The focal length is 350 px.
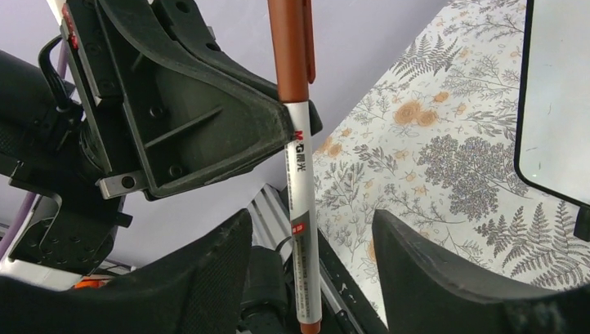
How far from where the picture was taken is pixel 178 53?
0.524 ft

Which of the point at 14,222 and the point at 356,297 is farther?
the point at 356,297

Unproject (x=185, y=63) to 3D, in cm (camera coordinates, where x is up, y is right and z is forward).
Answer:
(4.3, -4.5, 15.1)

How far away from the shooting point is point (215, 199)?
692 mm

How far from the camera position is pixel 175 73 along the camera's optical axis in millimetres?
162

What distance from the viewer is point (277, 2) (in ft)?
0.382

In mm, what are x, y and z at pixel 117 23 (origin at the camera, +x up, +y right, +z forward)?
(64, -79, 162)

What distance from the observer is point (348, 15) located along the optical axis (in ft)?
2.013

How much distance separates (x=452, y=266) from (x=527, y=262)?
1.022 ft

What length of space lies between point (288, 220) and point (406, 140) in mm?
240

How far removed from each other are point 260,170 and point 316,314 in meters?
0.559

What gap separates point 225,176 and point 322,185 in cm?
42.7

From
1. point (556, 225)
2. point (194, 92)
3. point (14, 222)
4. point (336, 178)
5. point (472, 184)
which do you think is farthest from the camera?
point (336, 178)

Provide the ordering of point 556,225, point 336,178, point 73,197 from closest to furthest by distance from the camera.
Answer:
point 73,197, point 556,225, point 336,178

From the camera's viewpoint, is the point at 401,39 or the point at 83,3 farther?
the point at 401,39

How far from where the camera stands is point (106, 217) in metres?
0.265

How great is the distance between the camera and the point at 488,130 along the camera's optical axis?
16.83 inches

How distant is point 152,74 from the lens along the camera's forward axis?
174 millimetres

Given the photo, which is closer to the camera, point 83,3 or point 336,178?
point 83,3

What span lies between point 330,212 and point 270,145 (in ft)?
1.408

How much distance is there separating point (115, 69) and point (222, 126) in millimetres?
65

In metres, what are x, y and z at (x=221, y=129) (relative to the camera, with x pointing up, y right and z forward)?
(0.015, -0.030, 0.149)

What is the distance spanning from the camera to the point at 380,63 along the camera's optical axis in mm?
678
